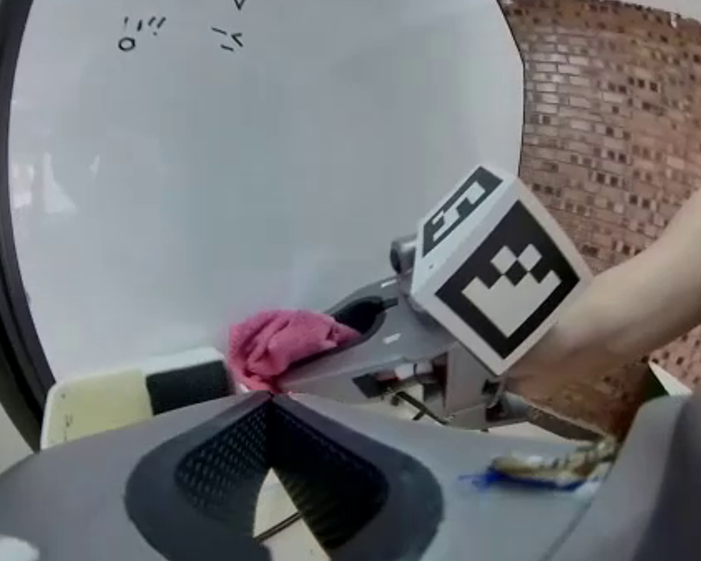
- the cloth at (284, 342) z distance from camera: 6.4 inches
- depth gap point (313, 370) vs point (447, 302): 1.9 inches
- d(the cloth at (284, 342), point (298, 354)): 0.5 inches
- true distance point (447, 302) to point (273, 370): 4.9 inches
